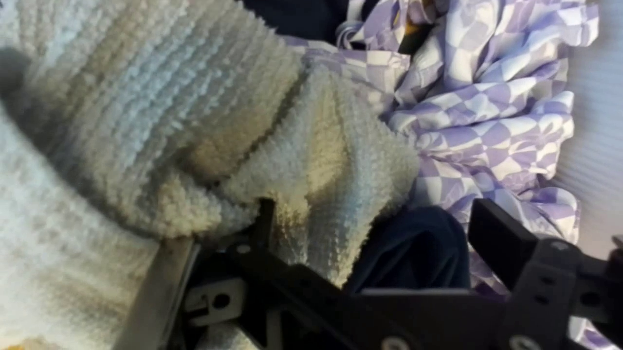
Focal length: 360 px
The depth at the spot at pixel (579, 132) is 23 centimeters.
As far as I can tell, the spot at pixel (566, 170) is 25 centimeters from the camera.
In camera coordinates, the spot at pixel (579, 187) has a depth of 24 centimeters.
A straight line from the spot at pixel (584, 177) to the spot at pixel (523, 23) would be 11 centimeters long.
The spot at pixel (584, 177) lies at roughly 23 centimeters from the camera.
The estimated depth of the spot at pixel (511, 68) from the camera is 21 centimeters.
Seen from the camera, the spot at pixel (588, 131) lies at a depth of 23 centimeters.
The actual distance between the spot at pixel (588, 131) and the spot at pixel (566, 170) is close to 3 centimeters.
